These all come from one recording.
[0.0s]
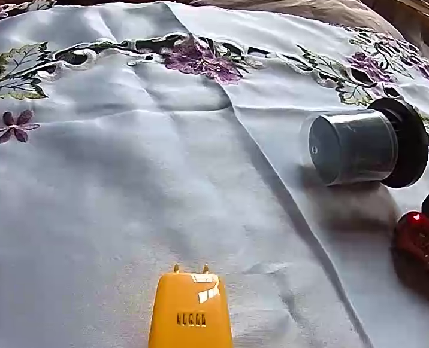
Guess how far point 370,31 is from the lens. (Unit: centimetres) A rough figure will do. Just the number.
52
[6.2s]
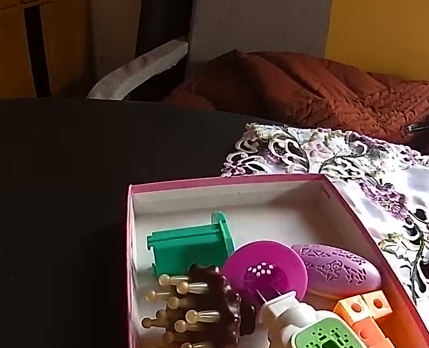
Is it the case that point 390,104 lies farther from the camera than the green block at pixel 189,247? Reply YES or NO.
YES
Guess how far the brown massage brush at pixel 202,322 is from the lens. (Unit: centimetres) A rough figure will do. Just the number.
18
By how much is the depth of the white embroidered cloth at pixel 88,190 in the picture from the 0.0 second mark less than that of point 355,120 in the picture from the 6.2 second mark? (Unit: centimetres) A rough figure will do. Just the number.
49
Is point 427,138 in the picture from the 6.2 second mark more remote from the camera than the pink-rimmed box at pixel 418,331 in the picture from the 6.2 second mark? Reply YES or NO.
YES
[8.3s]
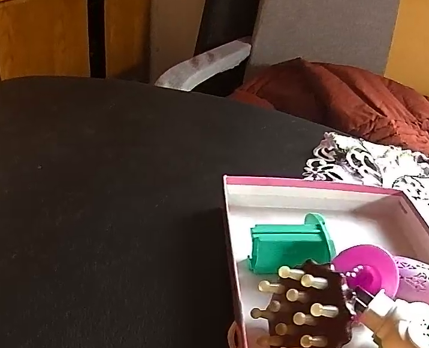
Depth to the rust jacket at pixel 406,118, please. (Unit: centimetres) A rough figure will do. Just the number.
72
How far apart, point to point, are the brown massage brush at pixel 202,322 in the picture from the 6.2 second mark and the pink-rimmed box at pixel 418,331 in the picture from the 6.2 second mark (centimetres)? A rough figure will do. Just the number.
15
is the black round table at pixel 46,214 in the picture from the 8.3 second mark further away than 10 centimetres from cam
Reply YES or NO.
YES
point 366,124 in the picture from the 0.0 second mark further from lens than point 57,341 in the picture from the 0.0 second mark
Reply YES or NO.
YES
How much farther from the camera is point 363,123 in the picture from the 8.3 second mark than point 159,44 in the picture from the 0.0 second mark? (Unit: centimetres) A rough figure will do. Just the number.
39
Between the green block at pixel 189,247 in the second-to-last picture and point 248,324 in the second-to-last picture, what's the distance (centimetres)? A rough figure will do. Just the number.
7
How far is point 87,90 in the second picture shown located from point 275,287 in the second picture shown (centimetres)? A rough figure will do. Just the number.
136
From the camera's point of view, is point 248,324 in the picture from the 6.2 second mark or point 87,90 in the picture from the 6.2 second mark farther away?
point 87,90 in the picture from the 6.2 second mark
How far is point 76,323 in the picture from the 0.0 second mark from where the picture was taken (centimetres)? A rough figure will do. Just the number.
12
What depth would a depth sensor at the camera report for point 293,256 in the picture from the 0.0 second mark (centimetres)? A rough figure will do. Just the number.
16
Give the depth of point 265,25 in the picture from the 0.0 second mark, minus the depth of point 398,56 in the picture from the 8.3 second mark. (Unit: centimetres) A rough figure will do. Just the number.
-51
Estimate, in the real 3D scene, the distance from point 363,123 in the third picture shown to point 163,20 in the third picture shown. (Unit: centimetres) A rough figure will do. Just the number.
102
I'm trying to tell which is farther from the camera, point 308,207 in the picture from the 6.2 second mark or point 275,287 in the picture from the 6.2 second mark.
point 308,207 in the picture from the 6.2 second mark
